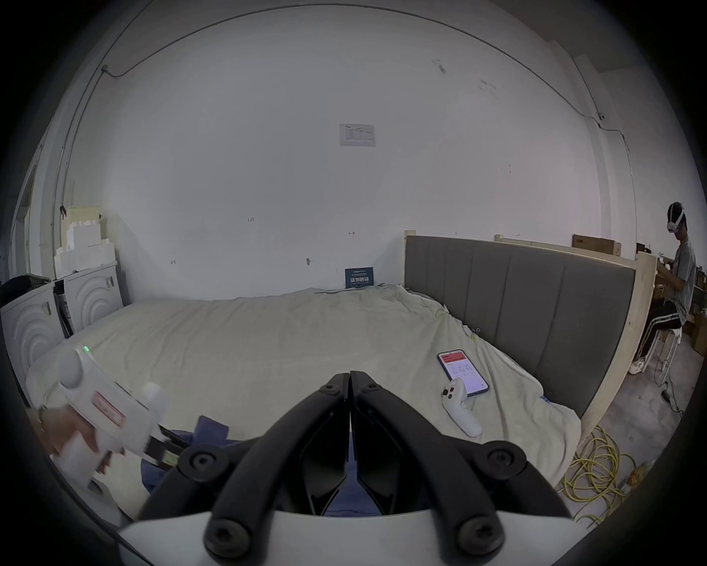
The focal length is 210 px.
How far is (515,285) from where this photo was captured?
1.340 ft

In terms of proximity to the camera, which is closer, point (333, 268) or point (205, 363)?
point (205, 363)

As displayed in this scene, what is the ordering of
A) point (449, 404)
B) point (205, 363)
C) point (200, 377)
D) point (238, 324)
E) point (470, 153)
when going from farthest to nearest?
point (470, 153) → point (238, 324) → point (205, 363) → point (200, 377) → point (449, 404)

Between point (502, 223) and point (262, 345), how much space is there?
71.07 inches

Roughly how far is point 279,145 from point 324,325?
1091 mm

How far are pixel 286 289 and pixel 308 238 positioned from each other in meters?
0.34

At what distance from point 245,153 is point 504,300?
1.47 meters

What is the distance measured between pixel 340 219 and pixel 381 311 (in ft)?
2.13

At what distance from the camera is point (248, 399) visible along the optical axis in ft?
1.26

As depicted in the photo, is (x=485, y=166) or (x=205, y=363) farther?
(x=485, y=166)

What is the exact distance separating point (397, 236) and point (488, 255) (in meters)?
0.81

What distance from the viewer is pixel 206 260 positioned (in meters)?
1.13

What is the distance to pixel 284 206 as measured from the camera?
1.14 m

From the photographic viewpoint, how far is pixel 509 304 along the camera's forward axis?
0.43 meters

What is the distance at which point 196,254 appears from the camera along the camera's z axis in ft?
3.65

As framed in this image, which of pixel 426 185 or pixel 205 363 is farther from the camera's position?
pixel 426 185

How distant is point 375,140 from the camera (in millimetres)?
1117

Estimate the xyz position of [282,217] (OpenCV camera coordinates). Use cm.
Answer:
(-42.0, -39.3, 115.6)

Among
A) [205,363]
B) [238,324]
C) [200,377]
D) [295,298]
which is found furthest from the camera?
[295,298]

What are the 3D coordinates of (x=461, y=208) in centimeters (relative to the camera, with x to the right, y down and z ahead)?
(76.0, -52.9, 129.8)

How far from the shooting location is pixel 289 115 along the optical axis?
998 mm

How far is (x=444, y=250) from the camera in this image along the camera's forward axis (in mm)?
757

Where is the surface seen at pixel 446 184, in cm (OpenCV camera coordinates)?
(63.1, -67.7, 124.2)
